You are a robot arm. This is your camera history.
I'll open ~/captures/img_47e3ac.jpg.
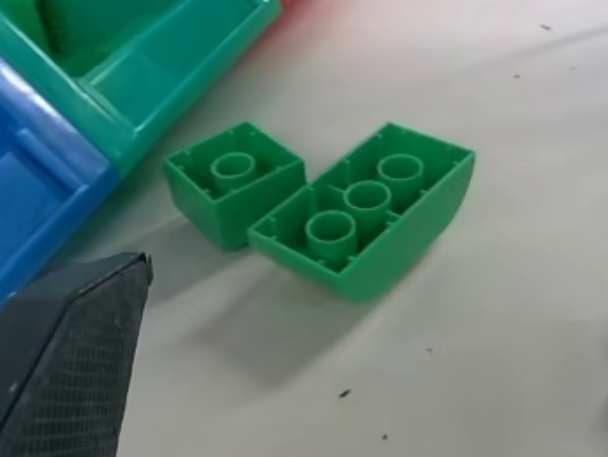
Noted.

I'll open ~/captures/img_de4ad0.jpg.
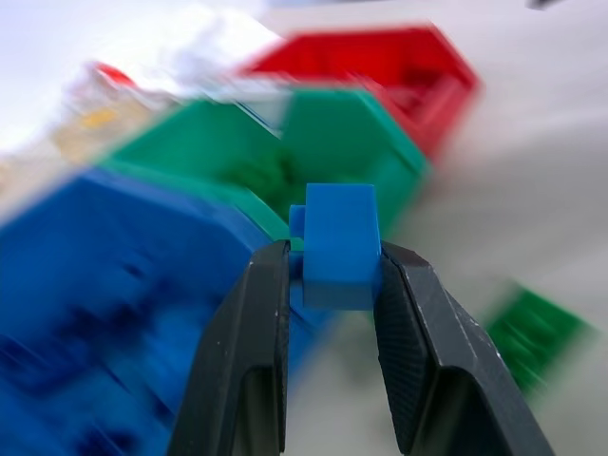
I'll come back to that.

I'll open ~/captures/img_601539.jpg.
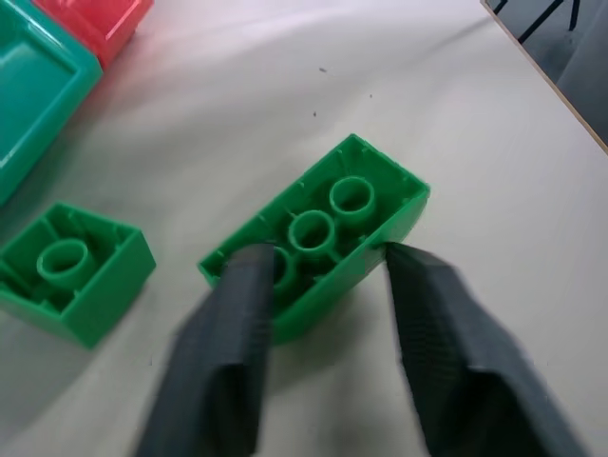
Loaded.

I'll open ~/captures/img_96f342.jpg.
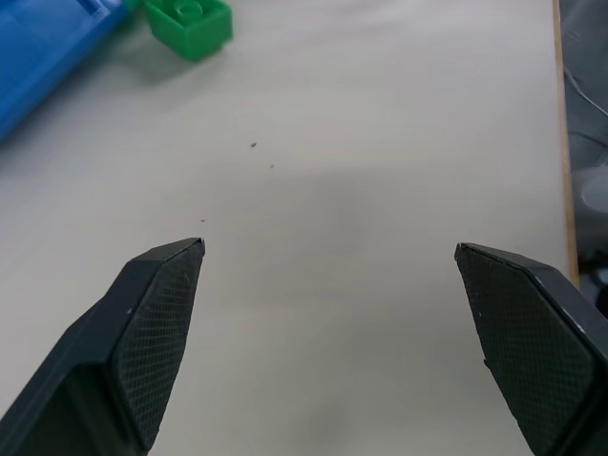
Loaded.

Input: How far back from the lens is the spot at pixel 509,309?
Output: about 7.7 cm
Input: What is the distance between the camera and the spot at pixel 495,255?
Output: about 8.3 cm
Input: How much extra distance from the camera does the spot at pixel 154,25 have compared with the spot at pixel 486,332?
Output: about 11.1 cm
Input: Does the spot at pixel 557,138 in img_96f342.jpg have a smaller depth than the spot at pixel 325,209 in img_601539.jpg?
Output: no
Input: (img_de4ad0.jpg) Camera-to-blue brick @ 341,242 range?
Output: about 9.1 cm
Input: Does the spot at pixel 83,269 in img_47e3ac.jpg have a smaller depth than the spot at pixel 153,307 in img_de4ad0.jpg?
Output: yes
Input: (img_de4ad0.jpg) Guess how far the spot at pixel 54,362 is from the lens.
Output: about 20.6 cm
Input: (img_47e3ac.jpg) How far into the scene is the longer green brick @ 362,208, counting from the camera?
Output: about 18.2 cm
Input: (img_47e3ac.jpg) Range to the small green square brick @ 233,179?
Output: about 20.2 cm
